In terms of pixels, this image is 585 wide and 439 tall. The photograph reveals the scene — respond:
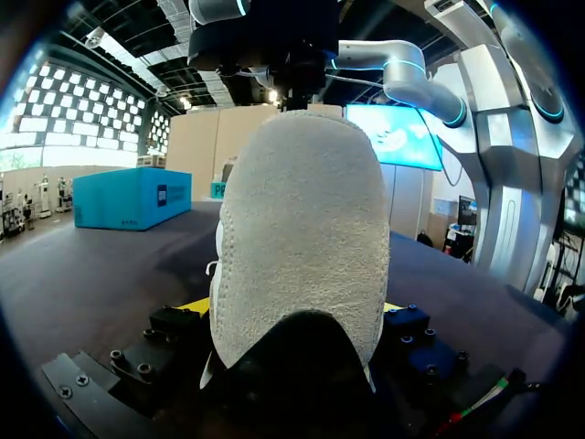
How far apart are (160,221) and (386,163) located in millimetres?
1914

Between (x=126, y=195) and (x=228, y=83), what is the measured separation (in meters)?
6.048

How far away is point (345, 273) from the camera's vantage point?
0.186 feet

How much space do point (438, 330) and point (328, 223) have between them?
0.157m

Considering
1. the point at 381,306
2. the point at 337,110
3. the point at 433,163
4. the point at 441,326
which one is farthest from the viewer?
the point at 337,110

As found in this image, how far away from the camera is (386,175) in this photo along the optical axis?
2283 mm

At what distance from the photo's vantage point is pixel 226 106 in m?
5.509

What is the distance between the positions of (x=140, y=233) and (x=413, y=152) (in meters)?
2.047

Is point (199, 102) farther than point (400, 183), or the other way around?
point (199, 102)

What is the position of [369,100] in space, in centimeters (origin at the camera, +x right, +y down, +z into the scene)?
(221.0, -347.3, 427.9)

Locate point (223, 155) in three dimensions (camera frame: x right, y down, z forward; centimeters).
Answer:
(-87.2, -89.5, 228.7)

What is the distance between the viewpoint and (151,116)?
4569 mm

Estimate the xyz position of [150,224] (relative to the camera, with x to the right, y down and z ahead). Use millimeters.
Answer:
(-330, 1, 368)

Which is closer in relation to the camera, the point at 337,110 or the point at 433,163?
the point at 433,163

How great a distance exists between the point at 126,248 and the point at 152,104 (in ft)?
24.376

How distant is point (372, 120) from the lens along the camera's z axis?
66.36 inches

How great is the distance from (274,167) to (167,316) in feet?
0.233

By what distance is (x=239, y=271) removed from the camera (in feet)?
0.190

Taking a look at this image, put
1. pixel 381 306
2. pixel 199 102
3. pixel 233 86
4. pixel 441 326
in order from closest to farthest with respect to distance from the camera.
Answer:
pixel 381 306 → pixel 441 326 → pixel 233 86 → pixel 199 102

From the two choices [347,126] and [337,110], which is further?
[337,110]

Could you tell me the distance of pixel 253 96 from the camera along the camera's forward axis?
5.293 m

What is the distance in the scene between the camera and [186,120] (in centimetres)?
214.2

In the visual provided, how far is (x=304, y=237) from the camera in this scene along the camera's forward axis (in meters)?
0.058
